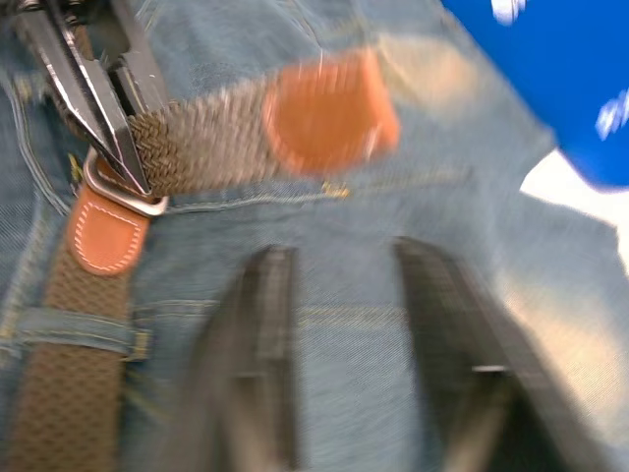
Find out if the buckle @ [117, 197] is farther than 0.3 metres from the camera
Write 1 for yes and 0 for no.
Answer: 0
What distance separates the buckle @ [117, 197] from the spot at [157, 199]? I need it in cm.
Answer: 1.9 centimetres or so.
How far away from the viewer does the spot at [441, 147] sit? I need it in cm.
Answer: The spot at [441, 147] sits about 33.1 centimetres away.
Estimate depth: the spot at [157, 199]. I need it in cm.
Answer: About 18.9 centimetres from the camera.
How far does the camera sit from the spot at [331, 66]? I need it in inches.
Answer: Roughly 4.2 inches from the viewpoint.
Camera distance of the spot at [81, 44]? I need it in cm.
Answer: The spot at [81, 44] sits about 13.6 centimetres away.
